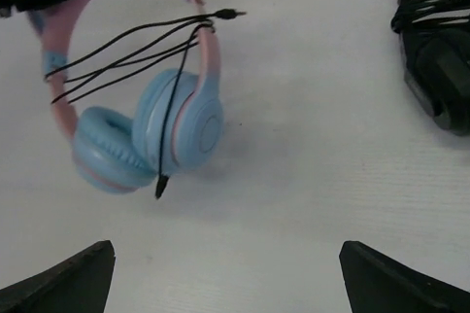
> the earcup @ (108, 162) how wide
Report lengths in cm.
5.4 centimetres
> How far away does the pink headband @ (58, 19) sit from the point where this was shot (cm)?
35.5 centimetres
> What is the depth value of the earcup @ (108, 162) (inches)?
12.3 inches
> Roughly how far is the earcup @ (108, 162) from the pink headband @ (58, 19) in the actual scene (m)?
0.157 metres
